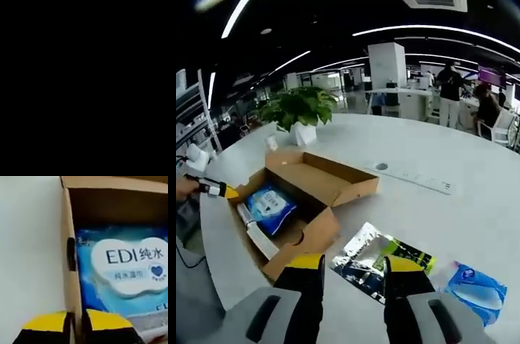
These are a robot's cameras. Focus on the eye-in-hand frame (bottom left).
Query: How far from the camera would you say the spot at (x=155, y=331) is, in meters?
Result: 0.145 meters
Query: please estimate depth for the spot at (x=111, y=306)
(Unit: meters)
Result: 0.178 meters
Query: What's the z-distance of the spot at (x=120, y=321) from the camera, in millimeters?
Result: 94 millimeters
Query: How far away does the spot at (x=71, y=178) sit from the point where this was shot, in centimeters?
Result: 27.0 centimeters
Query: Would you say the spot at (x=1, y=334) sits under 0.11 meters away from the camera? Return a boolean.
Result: false
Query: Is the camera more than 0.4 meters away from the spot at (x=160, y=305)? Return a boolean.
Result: false
